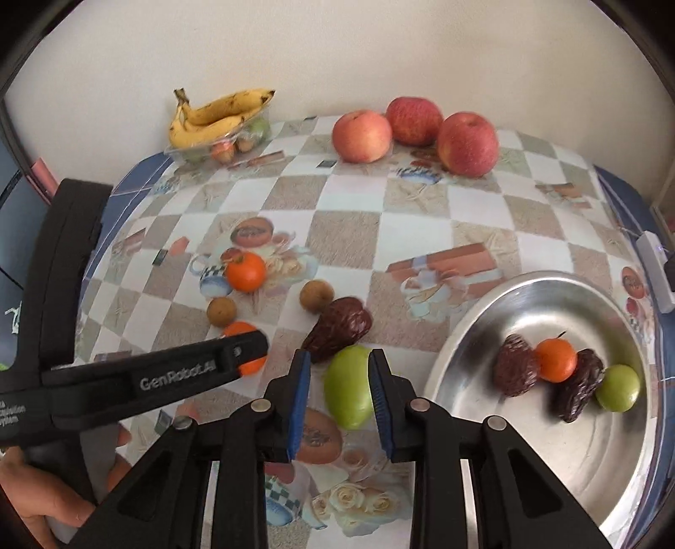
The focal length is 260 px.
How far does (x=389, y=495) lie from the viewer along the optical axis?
0.419 feet

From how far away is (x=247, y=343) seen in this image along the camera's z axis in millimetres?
151

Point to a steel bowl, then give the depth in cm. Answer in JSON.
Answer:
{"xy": [484, 338], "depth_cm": 15.8}

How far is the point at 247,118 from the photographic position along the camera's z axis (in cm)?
31.8

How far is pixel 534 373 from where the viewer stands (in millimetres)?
122

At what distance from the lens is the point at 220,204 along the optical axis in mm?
294

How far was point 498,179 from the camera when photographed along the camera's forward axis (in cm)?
24.7

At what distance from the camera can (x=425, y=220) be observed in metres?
0.222

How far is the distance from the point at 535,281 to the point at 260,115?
420mm

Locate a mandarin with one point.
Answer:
(554, 359)

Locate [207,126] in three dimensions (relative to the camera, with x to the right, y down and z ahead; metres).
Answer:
(-0.223, -0.284, 0.341)

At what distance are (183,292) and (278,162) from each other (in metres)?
0.213

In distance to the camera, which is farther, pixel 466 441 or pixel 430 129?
pixel 430 129

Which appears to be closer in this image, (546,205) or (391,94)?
(546,205)

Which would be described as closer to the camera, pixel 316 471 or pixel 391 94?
pixel 316 471

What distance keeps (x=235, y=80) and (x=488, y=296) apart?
0.514m

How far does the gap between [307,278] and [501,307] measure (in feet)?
0.512

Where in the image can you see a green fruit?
(617, 387)

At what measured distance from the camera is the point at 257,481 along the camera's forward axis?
50 millimetres

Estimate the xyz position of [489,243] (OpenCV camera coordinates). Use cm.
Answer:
(13.5, -4.1, 19.8)

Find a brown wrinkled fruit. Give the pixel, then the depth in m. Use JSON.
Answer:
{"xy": [339, 329], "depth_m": 0.165}
